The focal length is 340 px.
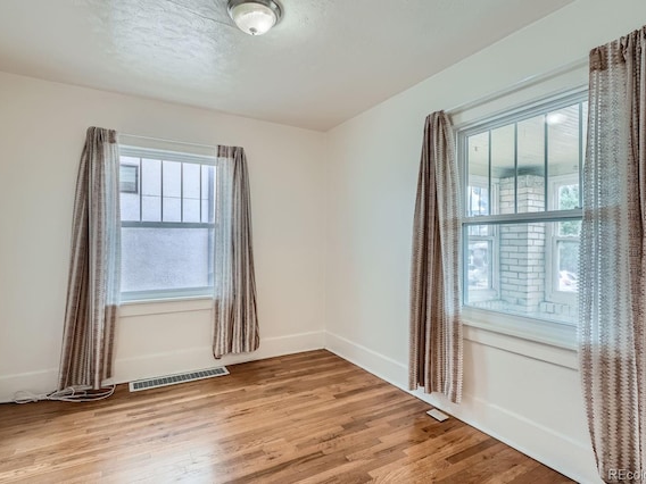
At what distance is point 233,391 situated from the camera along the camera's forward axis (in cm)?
288

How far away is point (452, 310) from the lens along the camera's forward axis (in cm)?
240

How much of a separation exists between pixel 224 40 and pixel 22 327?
108 inches

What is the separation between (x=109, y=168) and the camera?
2895 millimetres

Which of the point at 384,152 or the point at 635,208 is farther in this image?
the point at 384,152

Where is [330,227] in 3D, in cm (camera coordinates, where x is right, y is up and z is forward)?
(8, 17, 403)

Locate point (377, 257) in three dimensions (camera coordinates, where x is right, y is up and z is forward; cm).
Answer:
(52, -15, 328)

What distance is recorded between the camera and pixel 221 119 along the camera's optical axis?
11.4 feet

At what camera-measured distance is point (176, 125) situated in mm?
3260

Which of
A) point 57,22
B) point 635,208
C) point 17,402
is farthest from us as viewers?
point 17,402

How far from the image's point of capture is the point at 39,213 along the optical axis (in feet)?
9.00

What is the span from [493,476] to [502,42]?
261 cm

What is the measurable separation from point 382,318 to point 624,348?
1.84 meters

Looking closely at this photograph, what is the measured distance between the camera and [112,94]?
9.78 feet

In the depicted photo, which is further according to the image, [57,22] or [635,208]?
[57,22]

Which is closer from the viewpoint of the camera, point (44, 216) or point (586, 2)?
point (586, 2)

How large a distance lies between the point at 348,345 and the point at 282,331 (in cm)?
76

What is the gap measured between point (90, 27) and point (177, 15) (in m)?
0.60

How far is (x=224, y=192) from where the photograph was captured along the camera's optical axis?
340 cm

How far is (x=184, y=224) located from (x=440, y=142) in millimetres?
2456

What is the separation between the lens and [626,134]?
63.7 inches

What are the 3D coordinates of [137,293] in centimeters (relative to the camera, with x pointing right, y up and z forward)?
(-175, -49, 316)

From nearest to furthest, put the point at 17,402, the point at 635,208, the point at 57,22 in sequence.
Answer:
the point at 635,208, the point at 57,22, the point at 17,402
